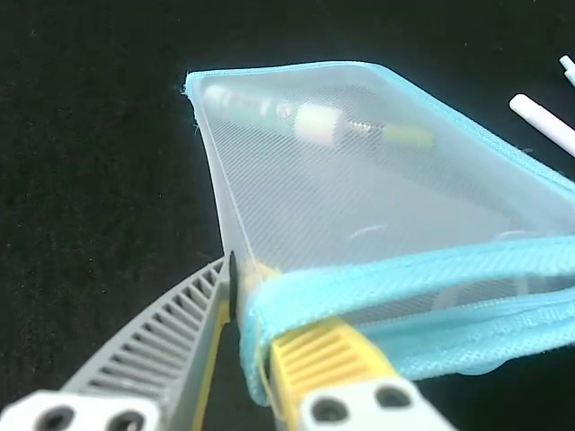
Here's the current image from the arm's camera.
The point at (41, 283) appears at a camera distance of 242 mm.
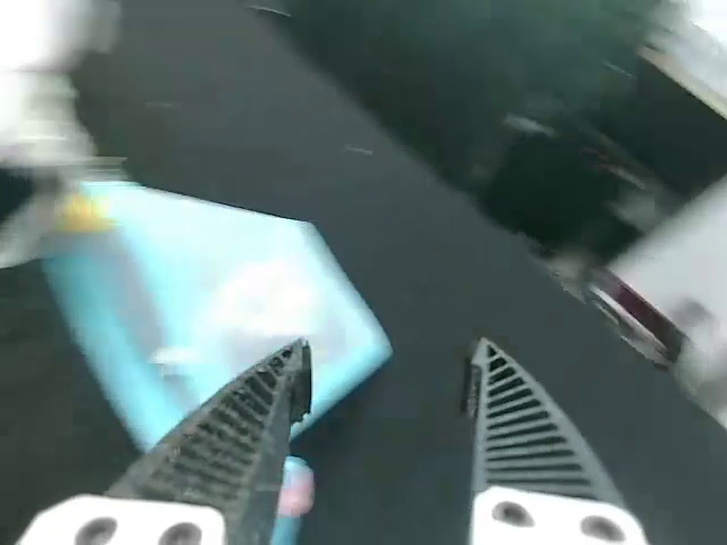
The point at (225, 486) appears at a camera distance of 84 mm.
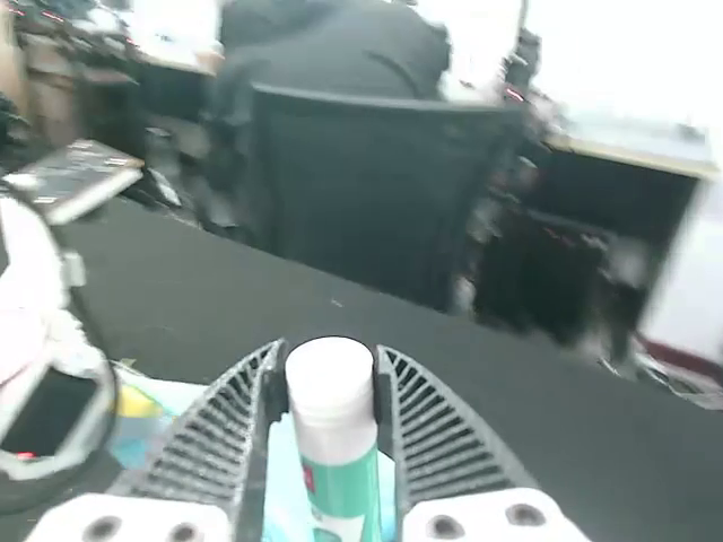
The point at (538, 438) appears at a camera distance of 408 mm.
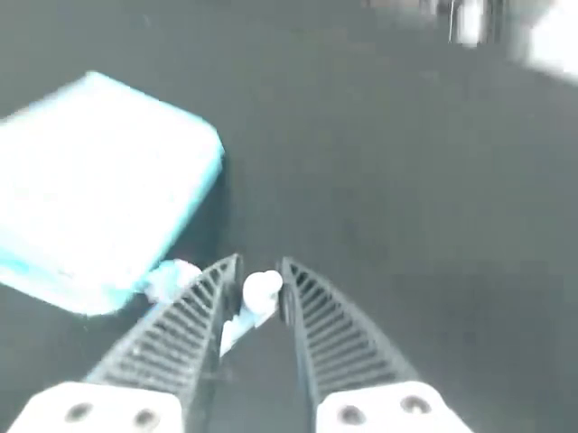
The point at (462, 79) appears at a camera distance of 438 mm.
